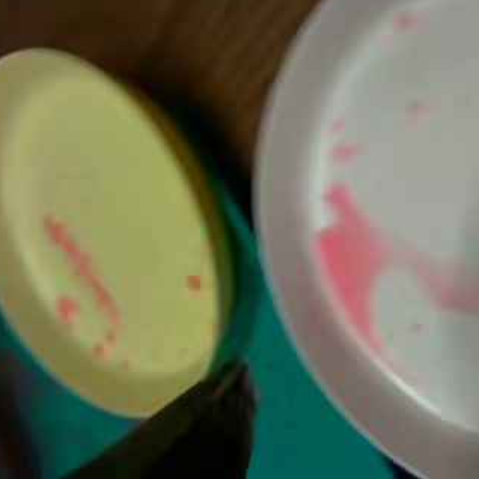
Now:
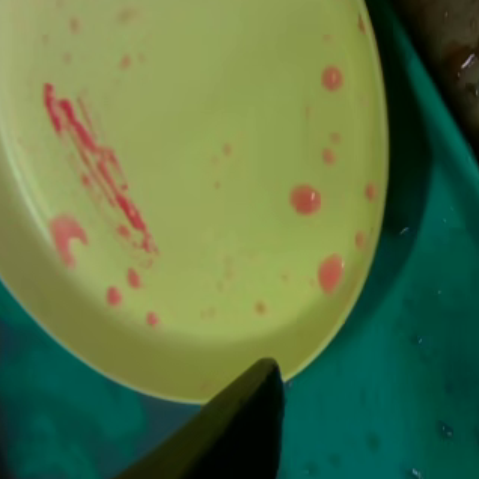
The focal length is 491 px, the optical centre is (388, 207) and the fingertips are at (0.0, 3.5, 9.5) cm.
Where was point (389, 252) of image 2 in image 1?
[246, 308]
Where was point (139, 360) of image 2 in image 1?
[117, 393]
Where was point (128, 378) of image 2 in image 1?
[111, 406]
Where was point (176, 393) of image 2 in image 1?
[139, 414]
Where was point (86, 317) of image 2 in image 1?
[85, 365]
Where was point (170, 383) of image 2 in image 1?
[141, 405]
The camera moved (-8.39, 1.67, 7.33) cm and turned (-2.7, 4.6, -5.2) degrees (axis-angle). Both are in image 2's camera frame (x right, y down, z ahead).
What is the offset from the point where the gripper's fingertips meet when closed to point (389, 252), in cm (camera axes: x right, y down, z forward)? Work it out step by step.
In image 1: (246, 308)
Lens distortion: small
With the camera's turn undone = (246, 308) rotated by (2.7, -4.6, 5.2) degrees = (196, 271)
Shift in x = 196 - 389 = -193 px
Pixels from centre = 196 - 388 = -192 px
Depth = (focal length * move right - pixels from centre * move ahead) / shift = (491 * (-8.39) - (-192) * 7.33) / (-193) = (-4119.49 - (-1407.36)) / (-193) = -2712.13 / (-193) = 14.1 cm
Right of the camera = (x - centre x) * depth / focal length = (389 - 388) * 14.1 / 491 = 0.0 cm
Down from the camera = (y - centre y) * depth / focal length = (252 - 207) * 14.1 / 491 = 1.3 cm
From the fingertips = (right, down, depth) - fingertips = (0.0, 1.3, 14.1) - (0.0, 3.5, 9.5) = (0.0, -2.2, 4.6) cm
Between the fingers? no
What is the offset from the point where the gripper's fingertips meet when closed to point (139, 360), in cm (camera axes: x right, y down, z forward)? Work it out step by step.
In image 1: (117, 393)
Lens distortion: small
With the camera's turn undone = (117, 393) rotated by (2.7, -4.6, 5.2) degrees = (52, 348)
Shift in x = 52 - 139 = -87 px
Pixels from centre = 52 - 388 = -336 px
Depth = (focal length * move right - pixels from centre * move ahead) / shift = (491 * (-8.39) - (-336) * 7.33) / (-87) = (-4119.49 - (-2462.88)) / (-87) = -1656.61 / (-87) = 19.0 cm
Right of the camera = (x - centre x) * depth / focal length = (139 - 388) * 19.0 / 491 = -9.6 cm
Down from the camera = (y - centre y) * depth / focal length = (360 - 207) * 19.0 / 491 = 5.9 cm
From the fingertips = (right, down, depth) - fingertips = (-9.6, 5.9, 19.0) - (0.0, 3.5, 9.5) = (-9.6, 2.4, 9.5) cm
Between the fingers? no
